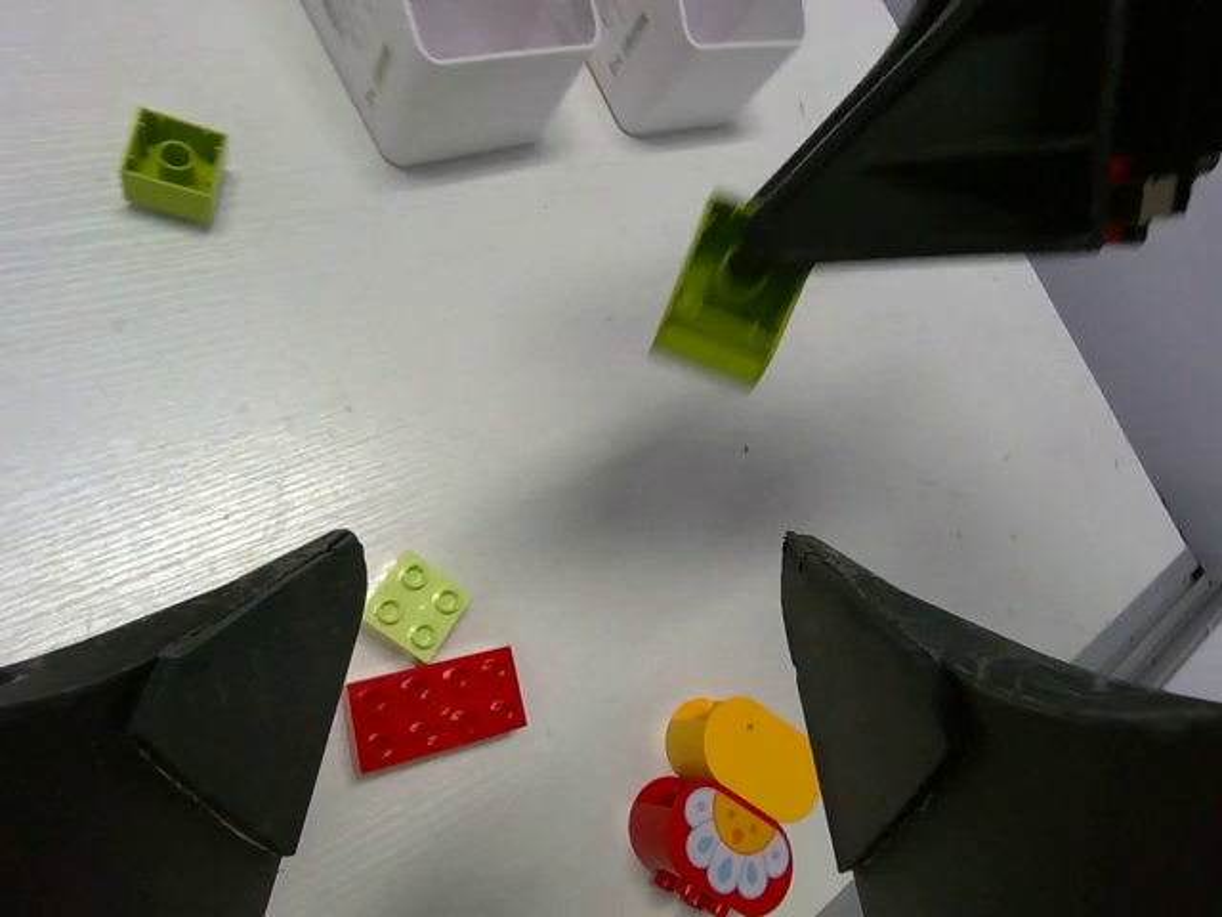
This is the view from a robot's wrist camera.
Input: width of the small lime brick seen at [417, 602], in cm? Round it.
Output: 3
Input: Estimate the distance from the camera to the green lego seen at [172, 170]. Answer in cm. Round it.
Output: 29
Input: Measure the straight-line distance from the green lego seen at [172, 170] to the small lime brick seen at [417, 602]. Answer in cm. Round it.
Output: 19
